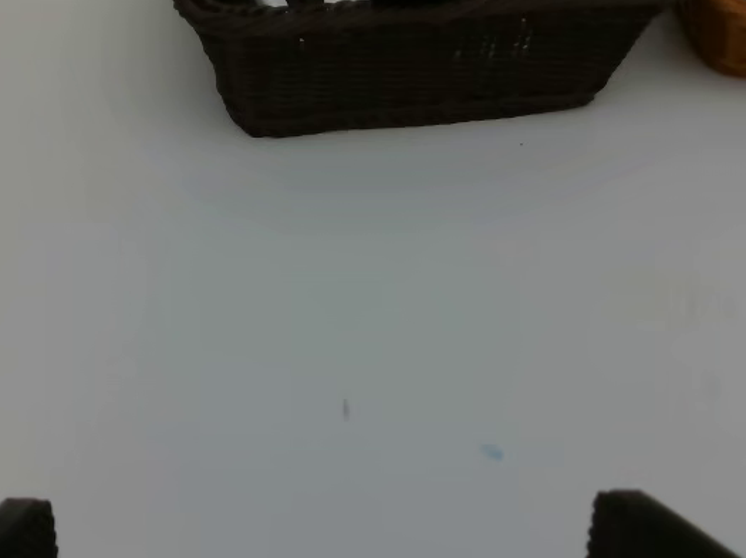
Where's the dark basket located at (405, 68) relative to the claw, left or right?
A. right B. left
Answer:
A.
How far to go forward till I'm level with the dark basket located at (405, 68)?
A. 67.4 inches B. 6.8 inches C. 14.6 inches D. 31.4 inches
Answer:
C.
